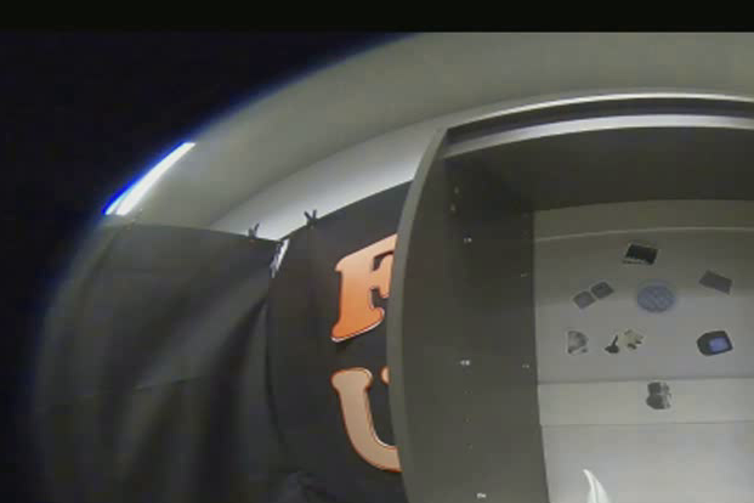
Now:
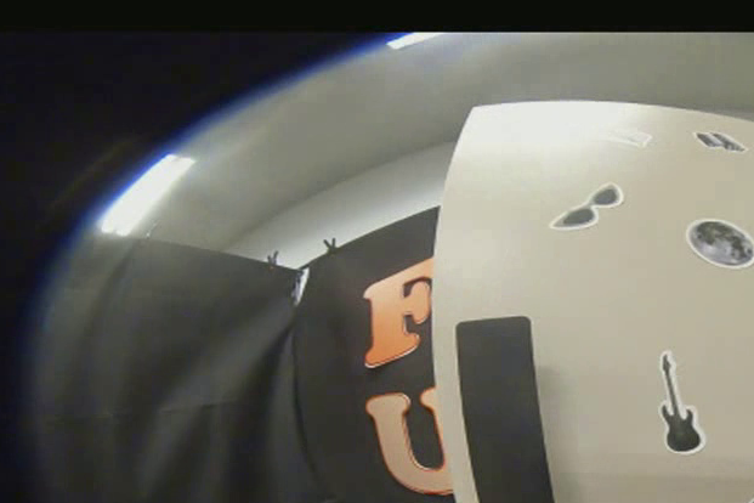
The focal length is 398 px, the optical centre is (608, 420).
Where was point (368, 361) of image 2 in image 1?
[335, 335]
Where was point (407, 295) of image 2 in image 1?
[375, 269]
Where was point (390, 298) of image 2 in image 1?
[360, 271]
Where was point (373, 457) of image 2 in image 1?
[338, 431]
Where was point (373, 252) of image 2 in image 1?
[348, 224]
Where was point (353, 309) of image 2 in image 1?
[326, 281]
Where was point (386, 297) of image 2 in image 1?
[356, 269]
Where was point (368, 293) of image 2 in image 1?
[340, 265]
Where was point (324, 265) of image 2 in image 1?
[303, 236]
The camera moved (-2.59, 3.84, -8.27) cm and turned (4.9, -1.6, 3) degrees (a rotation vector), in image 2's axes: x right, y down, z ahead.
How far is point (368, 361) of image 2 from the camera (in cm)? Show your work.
Match in image 1: (335, 335)
Lens distortion: too large to triangulate
Depth ≈ 99.8 cm
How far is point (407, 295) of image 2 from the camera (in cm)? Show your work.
Match in image 1: (375, 269)
Lens distortion: too large to triangulate
Depth ≈ 97.5 cm
